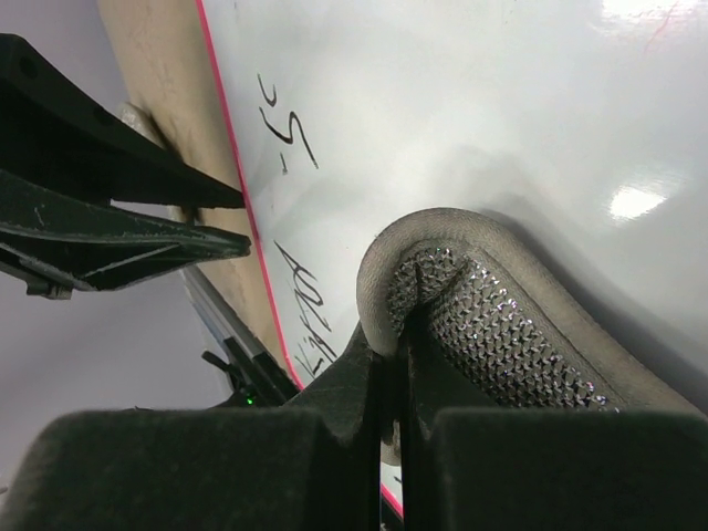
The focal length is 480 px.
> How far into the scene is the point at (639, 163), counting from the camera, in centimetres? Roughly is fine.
7 centimetres
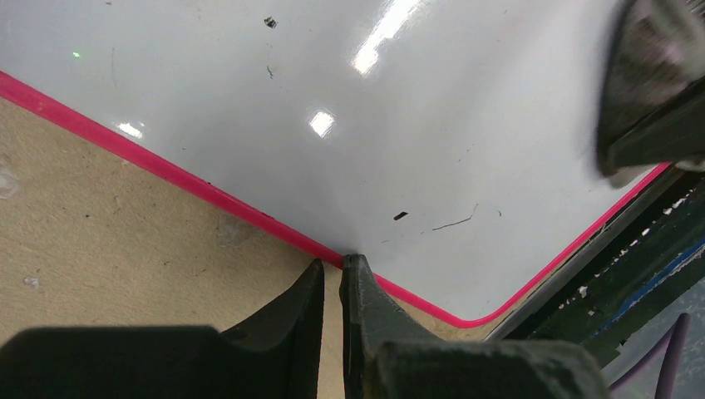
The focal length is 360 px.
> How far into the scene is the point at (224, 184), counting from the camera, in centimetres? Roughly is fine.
12 centimetres
